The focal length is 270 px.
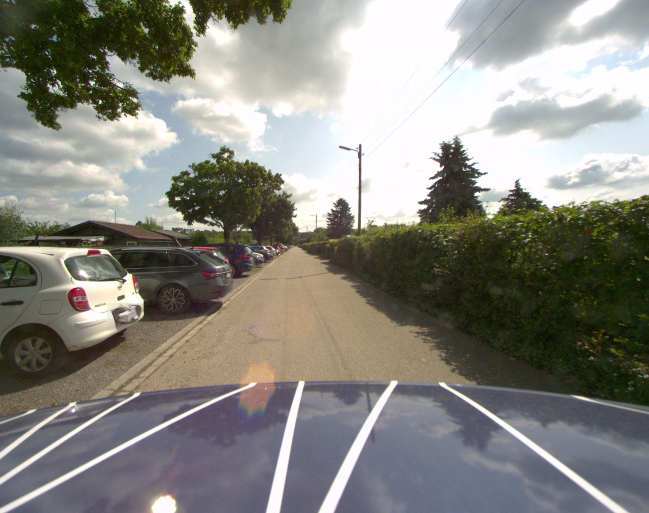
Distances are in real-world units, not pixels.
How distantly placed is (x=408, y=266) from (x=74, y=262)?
21.5 ft

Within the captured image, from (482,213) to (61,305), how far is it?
32216 mm

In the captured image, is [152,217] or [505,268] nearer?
[505,268]

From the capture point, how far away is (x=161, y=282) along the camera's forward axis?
5651mm

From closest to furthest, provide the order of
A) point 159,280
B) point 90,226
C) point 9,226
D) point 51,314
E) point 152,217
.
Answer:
1. point 51,314
2. point 159,280
3. point 9,226
4. point 90,226
5. point 152,217

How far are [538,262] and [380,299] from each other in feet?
15.4

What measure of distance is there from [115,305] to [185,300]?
206cm

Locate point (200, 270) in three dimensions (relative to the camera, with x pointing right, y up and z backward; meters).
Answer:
(-2.84, -0.32, -6.02)

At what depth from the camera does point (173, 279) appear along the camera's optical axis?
227 inches

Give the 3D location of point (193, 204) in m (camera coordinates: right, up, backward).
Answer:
(-6.58, 2.57, -12.97)

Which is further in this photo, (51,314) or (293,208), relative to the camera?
(293,208)

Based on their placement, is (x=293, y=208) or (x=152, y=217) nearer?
(x=293, y=208)

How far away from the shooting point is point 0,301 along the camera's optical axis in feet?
9.58

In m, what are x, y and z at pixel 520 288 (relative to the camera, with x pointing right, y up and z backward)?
(2.43, -0.39, -3.68)

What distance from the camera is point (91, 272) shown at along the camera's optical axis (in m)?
4.00

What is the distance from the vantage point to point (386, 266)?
8738 millimetres

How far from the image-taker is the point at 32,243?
14.1 metres

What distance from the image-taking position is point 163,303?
566 centimetres

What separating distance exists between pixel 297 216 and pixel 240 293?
20910mm

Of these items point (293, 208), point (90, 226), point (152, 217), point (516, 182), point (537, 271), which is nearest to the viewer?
point (537, 271)

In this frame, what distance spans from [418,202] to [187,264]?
91.9ft

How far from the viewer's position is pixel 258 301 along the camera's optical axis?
8006mm

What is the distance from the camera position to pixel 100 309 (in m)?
3.43
